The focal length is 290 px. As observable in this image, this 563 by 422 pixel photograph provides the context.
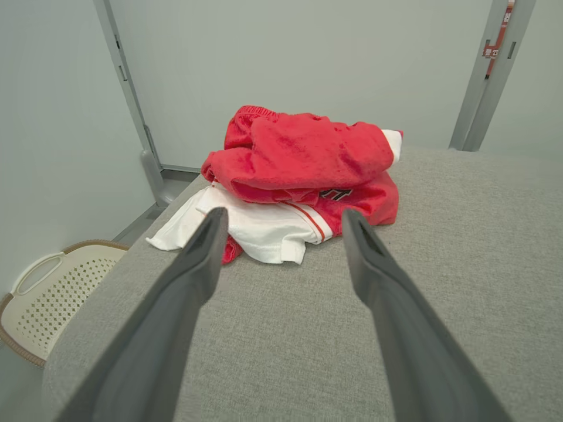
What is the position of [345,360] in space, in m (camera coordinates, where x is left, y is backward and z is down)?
(-0.049, -0.223, 0.115)

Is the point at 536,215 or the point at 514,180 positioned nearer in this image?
the point at 536,215

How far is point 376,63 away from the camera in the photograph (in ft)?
2.220

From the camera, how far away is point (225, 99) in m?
0.829

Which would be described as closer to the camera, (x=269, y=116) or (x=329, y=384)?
(x=329, y=384)

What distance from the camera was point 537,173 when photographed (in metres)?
0.400

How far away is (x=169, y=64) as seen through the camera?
807mm

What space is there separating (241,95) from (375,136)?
604mm

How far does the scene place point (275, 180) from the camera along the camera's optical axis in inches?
10.43

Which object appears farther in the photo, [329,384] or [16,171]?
[16,171]

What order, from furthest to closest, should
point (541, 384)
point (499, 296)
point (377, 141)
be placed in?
point (377, 141), point (499, 296), point (541, 384)

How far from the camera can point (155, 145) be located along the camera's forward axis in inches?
39.35

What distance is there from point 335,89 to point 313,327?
25.80 inches

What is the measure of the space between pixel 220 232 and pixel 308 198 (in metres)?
0.207

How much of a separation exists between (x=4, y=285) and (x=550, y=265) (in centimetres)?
81.5

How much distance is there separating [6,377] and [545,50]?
128.9 centimetres

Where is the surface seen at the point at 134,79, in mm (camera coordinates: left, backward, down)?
(464, -865, -415)

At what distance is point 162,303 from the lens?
66mm

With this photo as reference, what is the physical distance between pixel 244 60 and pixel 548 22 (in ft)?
2.209

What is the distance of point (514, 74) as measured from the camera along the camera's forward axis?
618 mm

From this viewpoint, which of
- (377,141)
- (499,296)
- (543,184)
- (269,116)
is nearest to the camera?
(499,296)

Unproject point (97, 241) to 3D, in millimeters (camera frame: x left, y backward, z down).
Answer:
(413, -626, 69)

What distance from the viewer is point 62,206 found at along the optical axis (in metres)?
0.584
